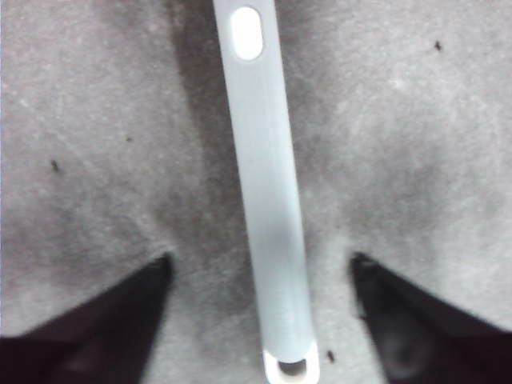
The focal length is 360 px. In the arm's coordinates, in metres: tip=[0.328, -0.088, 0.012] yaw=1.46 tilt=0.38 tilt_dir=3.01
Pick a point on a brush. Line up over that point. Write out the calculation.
Brush: pixel (268, 208)
Where the gripper would land: (261, 266)
Error right in the image ≈ 0.003 m
Error up in the image ≈ 0.021 m
Image right, in the arm's axes = (cos(yaw), sin(yaw)) = (cos(1.46), sin(1.46)) = (0.111, 0.994)
Image up, in the arm's axes = (-sin(yaw), cos(yaw)) = (-0.994, 0.111)
Move = error right × image right + error up × image up = 0.003 × (0.111, 0.994) + 0.021 × (-0.994, 0.111) = (-0.021, 0.005) m
New position = tip + move = (0.328, -0.088) + (-0.021, 0.005) = (0.307, -0.083) m
Distance to move = √((-0.021)² + 0.005²) = 0.022 m
Lined up to begin with (within 0.02 m)? 0.022 ≥ 0.02, so no
